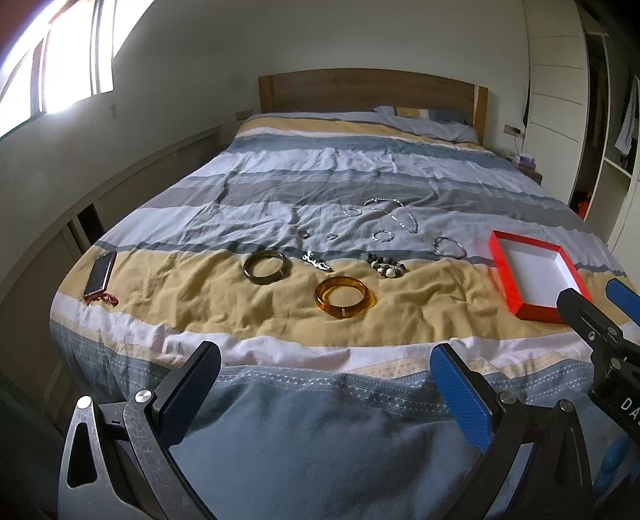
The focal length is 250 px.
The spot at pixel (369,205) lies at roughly 55.9 centimeters from the camera.
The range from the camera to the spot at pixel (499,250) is 37.2 centimeters.
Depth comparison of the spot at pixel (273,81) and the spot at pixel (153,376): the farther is the spot at pixel (273,81).
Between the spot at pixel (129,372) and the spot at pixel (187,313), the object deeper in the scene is the spot at pixel (187,313).
